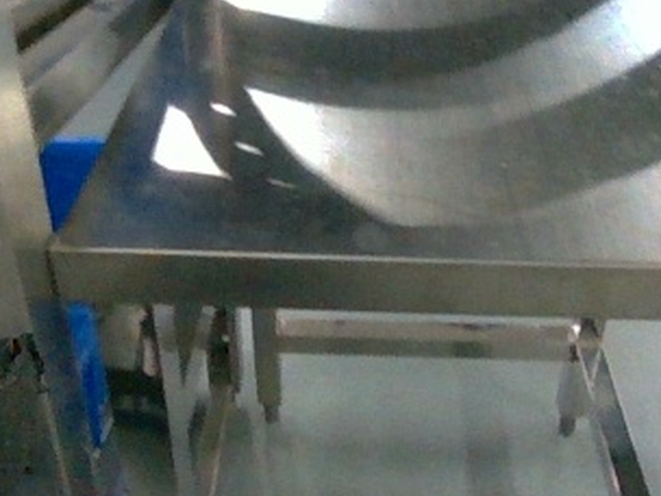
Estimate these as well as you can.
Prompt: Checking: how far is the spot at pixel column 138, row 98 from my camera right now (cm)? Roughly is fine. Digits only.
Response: 62

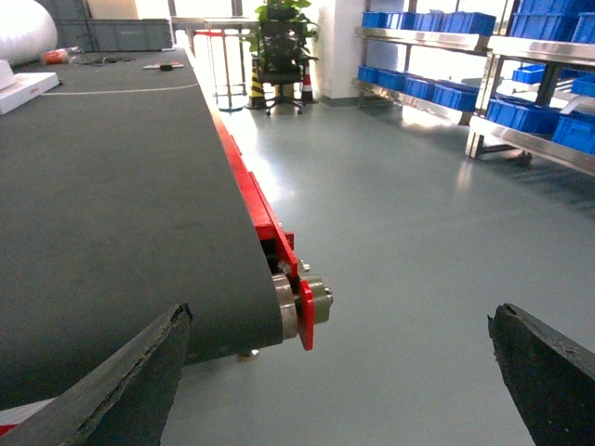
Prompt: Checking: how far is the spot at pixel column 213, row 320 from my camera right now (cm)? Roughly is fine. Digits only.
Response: 42

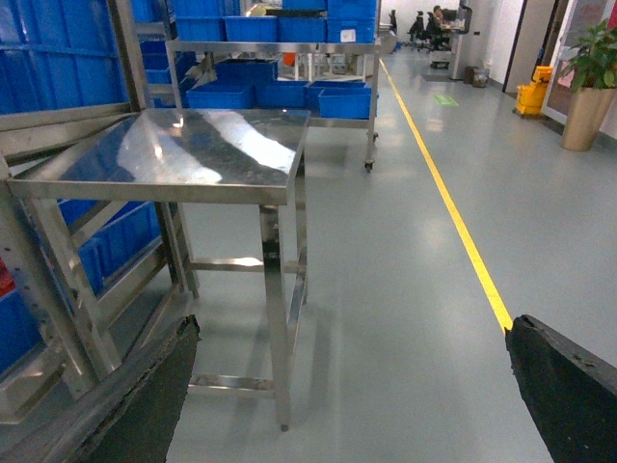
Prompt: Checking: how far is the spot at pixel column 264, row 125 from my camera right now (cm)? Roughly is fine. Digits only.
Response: 109

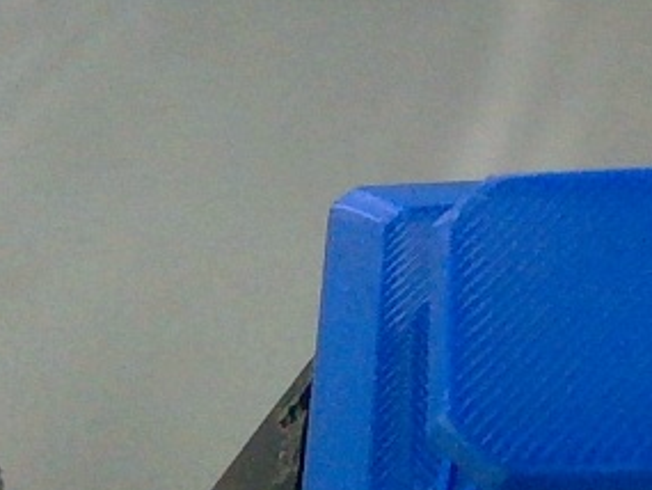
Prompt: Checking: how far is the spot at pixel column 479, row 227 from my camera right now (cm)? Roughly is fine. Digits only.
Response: 7

